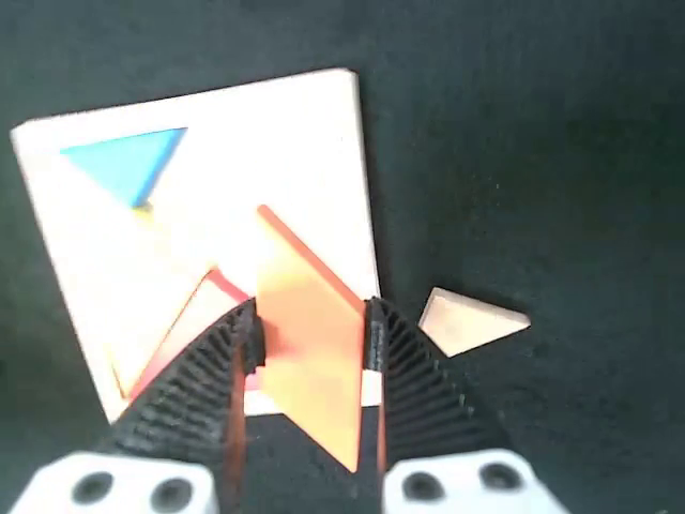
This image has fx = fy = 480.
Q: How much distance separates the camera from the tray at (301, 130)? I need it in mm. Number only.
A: 165
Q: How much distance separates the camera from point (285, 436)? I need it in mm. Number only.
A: 206
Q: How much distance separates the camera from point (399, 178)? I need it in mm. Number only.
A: 169
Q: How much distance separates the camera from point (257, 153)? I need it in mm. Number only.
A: 170
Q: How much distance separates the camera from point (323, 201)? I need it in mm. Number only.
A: 171
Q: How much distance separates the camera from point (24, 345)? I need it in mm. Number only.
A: 212
